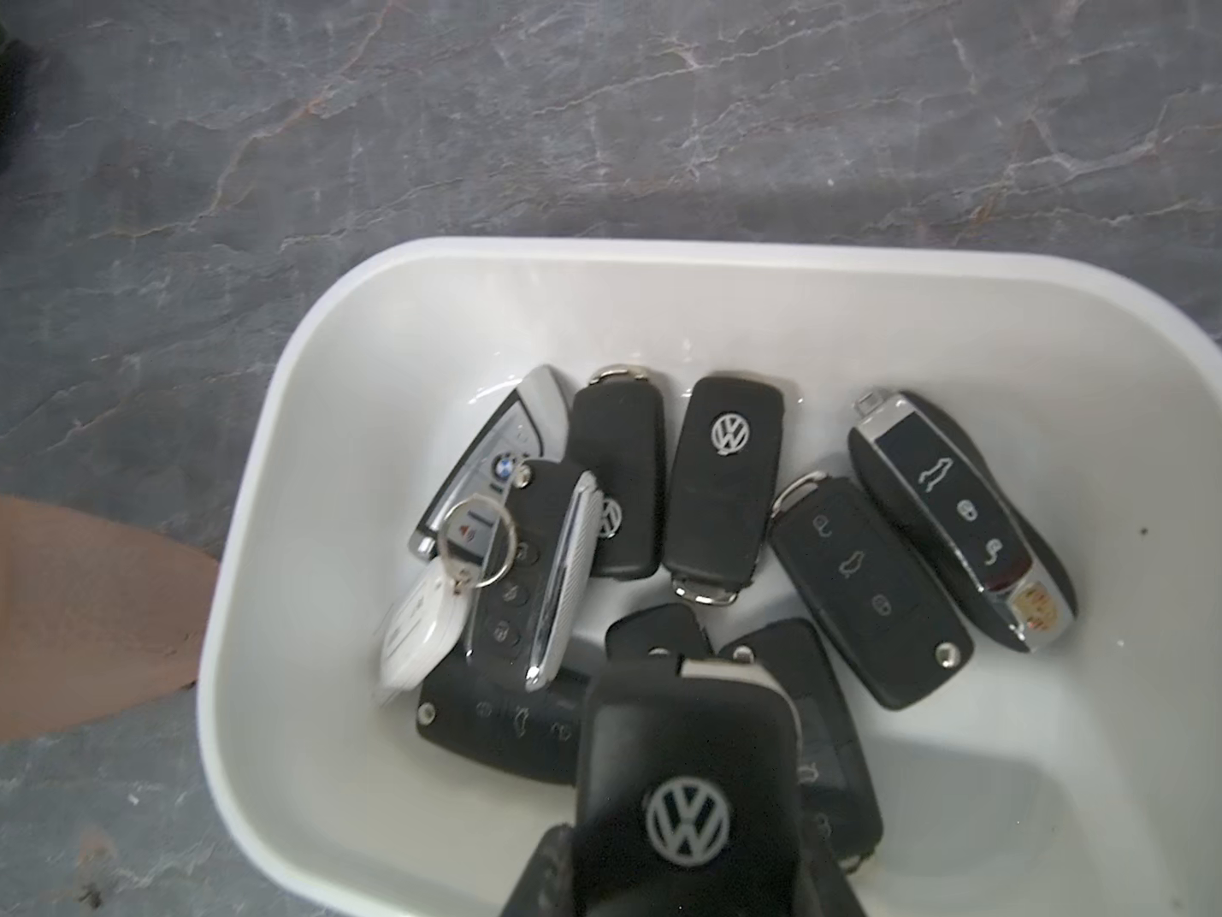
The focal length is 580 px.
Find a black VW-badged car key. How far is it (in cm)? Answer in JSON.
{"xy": [687, 800], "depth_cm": 8.0}
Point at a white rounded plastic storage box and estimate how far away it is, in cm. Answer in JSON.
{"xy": [764, 252], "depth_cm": 14.0}
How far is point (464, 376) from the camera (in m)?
0.209
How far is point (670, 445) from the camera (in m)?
0.201
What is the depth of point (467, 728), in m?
0.189
